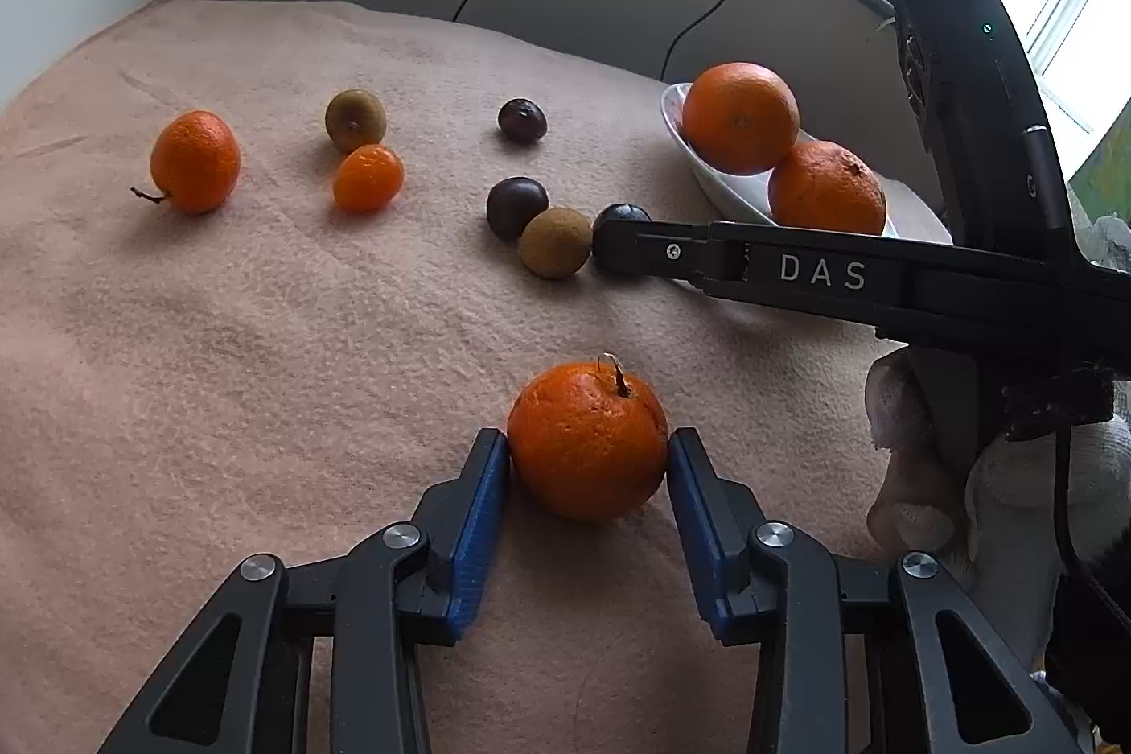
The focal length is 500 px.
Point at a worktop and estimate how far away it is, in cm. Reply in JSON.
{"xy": [196, 360], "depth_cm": 10.6}
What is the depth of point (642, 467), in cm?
10.8
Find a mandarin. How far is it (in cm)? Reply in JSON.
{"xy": [588, 442], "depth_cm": 10.5}
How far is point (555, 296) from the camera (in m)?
0.173
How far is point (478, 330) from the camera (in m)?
0.151
